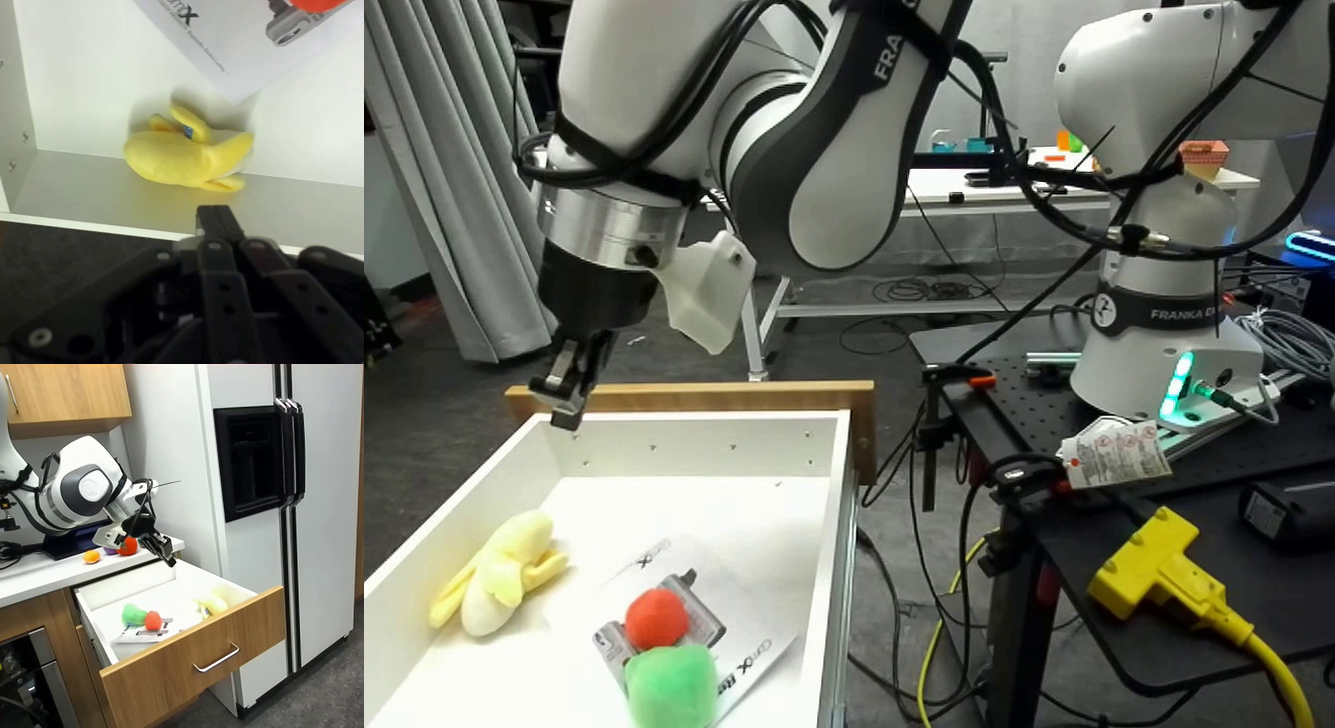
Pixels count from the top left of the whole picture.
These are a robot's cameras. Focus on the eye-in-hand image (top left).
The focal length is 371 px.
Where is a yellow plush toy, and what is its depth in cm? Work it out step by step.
Location: (172, 157)
Edge pixels: (129, 134), (246, 159)
Size in the image = sqrt((246 - 129)^2 + (159 - 134)^2) = 120 px
Actual size: about 11.7 cm
Distance = focal length * actual size / size in the image = 371 * 11.7 / 120 = 36.2 cm
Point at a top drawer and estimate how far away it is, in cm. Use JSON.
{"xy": [101, 227], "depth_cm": 36.6}
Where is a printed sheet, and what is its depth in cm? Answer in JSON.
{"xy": [196, 35], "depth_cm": 30.8}
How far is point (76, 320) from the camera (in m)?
0.09
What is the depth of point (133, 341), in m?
0.11
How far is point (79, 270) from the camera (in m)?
2.00
